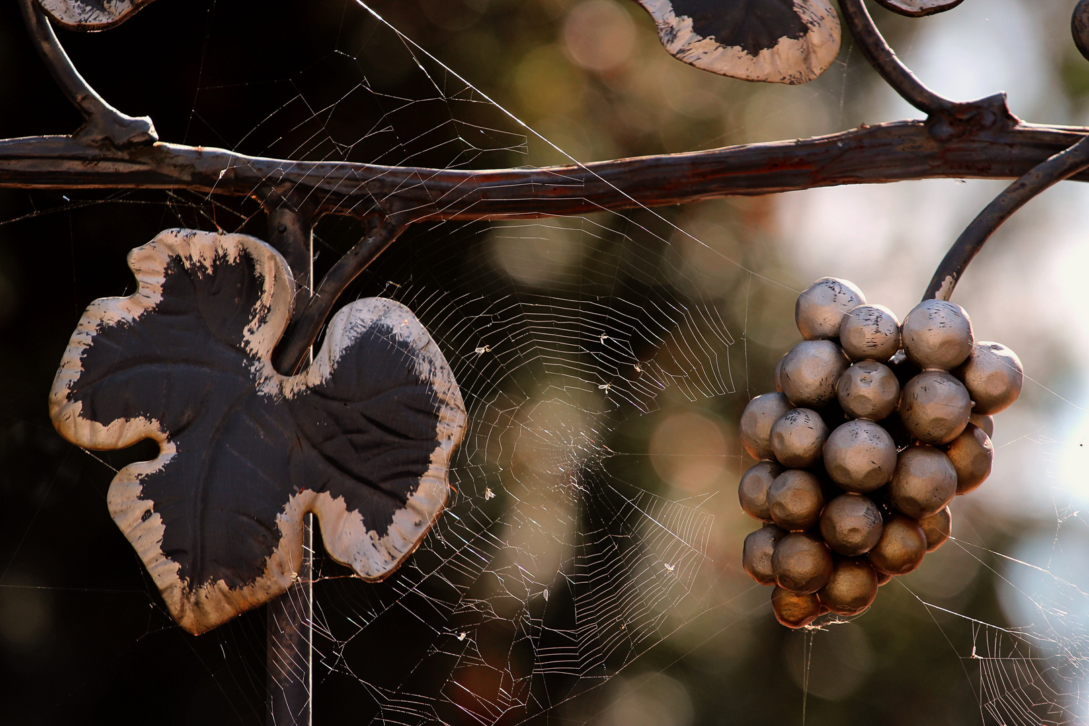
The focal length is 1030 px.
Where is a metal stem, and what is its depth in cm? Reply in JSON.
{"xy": [330, 295], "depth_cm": 29.8}
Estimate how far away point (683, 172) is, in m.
0.309
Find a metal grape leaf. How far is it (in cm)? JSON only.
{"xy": [255, 425], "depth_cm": 28.3}
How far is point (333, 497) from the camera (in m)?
0.275
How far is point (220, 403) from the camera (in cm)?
28.4
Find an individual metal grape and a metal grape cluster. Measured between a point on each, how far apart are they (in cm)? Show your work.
Individual metal grape: at (934, 407), depth ~ 25.1 cm
Metal grape cluster: at (865, 448), depth ~ 25.0 cm
Offset in the image plane ~ 2.0 cm
Depth offset = 25.1 - 25.0 = 0.1 cm
Distance = sqrt(offset in the image plane**2 + depth offset**2) = sqrt(2.0**2 + 0.1**2) = 2.0 cm
